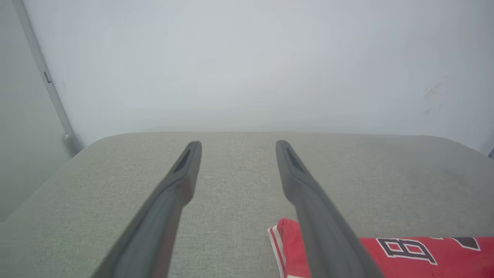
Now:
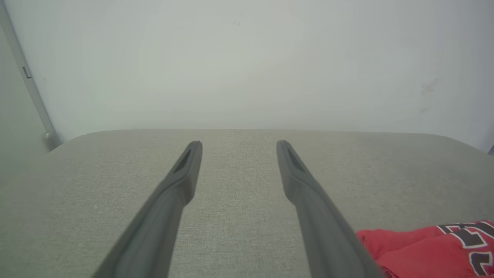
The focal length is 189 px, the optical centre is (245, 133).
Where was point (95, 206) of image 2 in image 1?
[131, 205]
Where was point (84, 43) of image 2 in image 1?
[103, 50]
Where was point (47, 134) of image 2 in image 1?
[66, 135]
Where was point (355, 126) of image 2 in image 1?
[360, 128]
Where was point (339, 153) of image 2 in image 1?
[345, 156]
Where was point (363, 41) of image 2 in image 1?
[369, 47]
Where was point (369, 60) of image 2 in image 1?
[374, 65]
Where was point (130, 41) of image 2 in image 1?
[147, 48]
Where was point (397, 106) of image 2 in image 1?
[401, 108]
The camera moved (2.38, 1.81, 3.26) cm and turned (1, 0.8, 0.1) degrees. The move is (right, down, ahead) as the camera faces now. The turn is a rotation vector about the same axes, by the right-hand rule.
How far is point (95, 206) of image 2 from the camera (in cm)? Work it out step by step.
Same point in image 1: (131, 205)
Lens distortion: too large to triangulate
Depth by eye ≈ 24.6 cm
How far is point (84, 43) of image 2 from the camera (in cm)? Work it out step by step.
Same point in image 1: (103, 50)
Lens distortion: too large to triangulate
Depth by eye ≈ 53.5 cm
